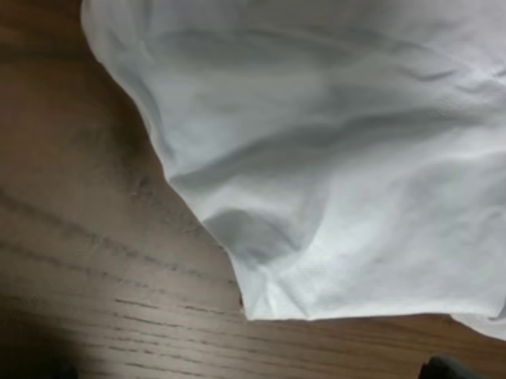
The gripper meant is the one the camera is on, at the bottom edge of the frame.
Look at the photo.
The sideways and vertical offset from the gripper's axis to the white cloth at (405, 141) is 7 cm to the right and 3 cm up.
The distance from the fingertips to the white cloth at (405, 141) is 12 cm.
